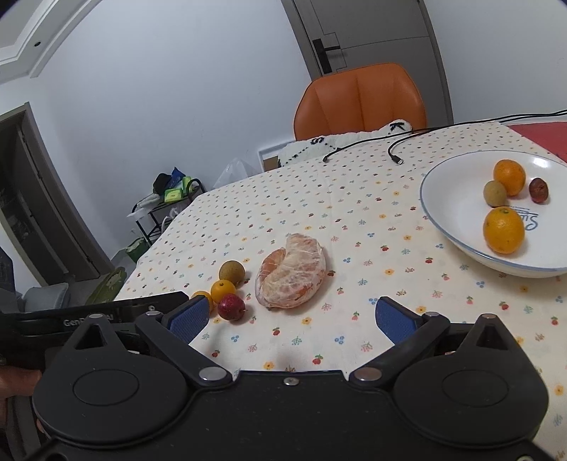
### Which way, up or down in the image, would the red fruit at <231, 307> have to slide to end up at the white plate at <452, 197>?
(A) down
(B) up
B

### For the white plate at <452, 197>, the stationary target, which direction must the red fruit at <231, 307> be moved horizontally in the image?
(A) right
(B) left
A

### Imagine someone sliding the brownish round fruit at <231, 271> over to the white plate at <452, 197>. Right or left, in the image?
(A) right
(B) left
A

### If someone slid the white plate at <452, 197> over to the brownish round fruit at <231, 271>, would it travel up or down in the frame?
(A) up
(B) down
B

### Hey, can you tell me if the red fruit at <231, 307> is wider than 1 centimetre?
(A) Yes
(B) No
A

